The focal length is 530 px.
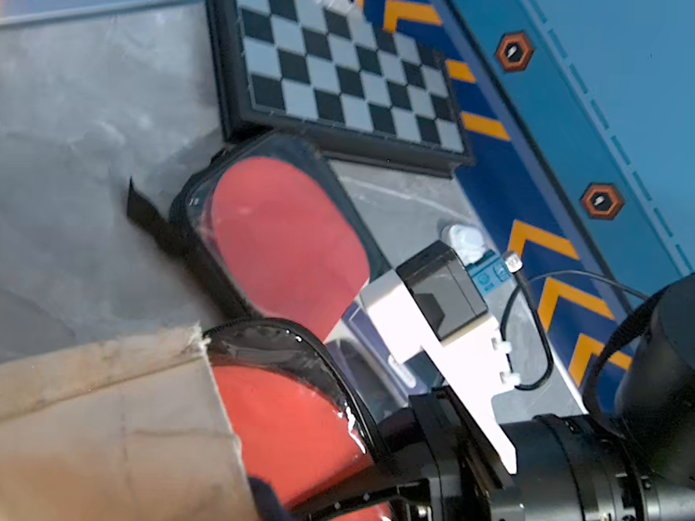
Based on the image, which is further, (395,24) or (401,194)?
(395,24)

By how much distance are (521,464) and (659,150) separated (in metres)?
0.500

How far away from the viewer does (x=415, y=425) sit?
0.887 ft

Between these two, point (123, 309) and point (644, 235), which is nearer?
point (123, 309)

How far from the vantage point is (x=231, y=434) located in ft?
0.366

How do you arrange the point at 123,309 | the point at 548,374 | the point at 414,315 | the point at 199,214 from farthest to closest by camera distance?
the point at 548,374
the point at 199,214
the point at 123,309
the point at 414,315

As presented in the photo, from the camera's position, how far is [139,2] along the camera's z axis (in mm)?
486

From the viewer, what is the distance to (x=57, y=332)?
0.344 m

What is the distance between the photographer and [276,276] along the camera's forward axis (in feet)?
1.432

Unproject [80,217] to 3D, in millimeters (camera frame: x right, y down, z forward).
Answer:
(-203, -31, 378)

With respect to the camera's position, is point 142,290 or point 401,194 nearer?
point 142,290

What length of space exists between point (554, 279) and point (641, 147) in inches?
7.47

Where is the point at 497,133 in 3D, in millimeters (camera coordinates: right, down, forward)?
(192, -157, 720)

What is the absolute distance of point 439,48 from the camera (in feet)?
2.362

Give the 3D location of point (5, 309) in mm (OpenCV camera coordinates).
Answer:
(-229, 31, 328)

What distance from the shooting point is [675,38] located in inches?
22.83

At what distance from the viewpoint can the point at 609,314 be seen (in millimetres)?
719

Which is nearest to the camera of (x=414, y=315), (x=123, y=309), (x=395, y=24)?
(x=414, y=315)

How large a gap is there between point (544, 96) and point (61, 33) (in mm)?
538

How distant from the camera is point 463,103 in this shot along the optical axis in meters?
0.731

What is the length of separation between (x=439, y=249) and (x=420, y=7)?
0.574 meters

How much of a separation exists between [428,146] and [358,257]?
0.592ft

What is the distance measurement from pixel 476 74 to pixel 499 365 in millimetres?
549
